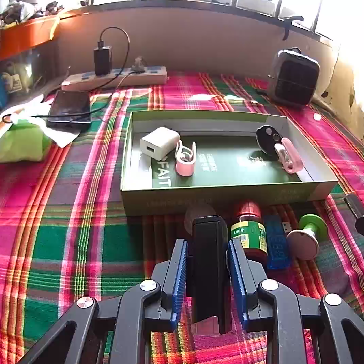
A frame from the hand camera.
### Estimate the camera's range to the green-and-white spool near (307, 238). I need it in cm.
Approx. 15.0 centimetres.

### How far are the red-capped bottle near (249, 232) and the black round fob near (269, 138) from each other? I need it in cm.
Approx. 16.9 centimetres.

### Work out how far the plaid cloth near (36, 249) is from the pink clip near (185, 158). I need it in cm.
Approx. 18.8 centimetres.

